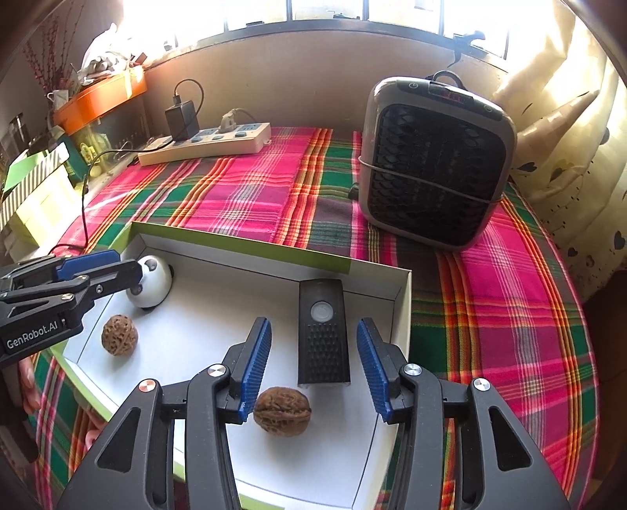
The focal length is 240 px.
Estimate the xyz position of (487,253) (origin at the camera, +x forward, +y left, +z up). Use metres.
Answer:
(0.191, -0.172, 0.010)

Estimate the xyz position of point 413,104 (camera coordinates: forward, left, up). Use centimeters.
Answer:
(11.9, -6.4, 10.0)

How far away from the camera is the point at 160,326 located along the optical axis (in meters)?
0.149

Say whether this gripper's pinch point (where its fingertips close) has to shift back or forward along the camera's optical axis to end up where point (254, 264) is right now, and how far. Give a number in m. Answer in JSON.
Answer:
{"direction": "forward", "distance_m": 0.041}

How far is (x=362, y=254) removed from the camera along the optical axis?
192 millimetres

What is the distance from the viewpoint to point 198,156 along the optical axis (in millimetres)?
328

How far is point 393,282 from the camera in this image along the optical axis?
0.476ft

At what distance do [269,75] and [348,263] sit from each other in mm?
432

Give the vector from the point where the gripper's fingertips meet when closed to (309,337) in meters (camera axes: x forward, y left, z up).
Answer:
(-0.004, 0.002, -0.003)

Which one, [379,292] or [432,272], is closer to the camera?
[379,292]

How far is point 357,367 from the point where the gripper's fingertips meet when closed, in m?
0.037

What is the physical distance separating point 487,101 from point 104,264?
0.989 ft

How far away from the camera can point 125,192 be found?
287mm

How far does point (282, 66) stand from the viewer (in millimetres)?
339

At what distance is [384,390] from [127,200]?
38.1 centimetres

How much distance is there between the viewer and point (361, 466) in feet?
0.309

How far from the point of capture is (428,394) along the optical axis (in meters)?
0.062

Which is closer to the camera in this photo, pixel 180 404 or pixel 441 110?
pixel 180 404

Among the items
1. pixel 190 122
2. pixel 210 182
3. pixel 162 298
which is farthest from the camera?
pixel 190 122

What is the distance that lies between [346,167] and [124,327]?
0.288 meters

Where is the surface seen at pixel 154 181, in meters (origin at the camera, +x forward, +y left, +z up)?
(0.299, 0.243, 0.127)

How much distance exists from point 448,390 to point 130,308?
220mm

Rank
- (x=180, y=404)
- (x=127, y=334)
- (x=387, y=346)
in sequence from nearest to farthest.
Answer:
(x=180, y=404) → (x=387, y=346) → (x=127, y=334)

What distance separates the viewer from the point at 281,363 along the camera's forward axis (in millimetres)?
136

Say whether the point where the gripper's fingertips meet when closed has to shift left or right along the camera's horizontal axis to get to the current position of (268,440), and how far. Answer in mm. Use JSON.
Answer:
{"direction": "left", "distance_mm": 25}

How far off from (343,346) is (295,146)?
1.002ft

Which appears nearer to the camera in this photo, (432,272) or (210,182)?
(432,272)
